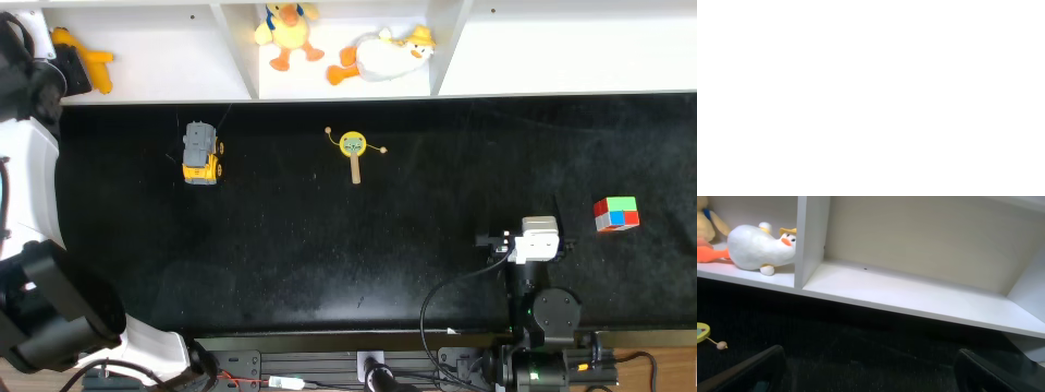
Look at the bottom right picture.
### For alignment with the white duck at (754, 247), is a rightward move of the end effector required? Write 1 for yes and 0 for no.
0

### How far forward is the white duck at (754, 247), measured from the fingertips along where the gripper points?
Roughly 0.214 m.

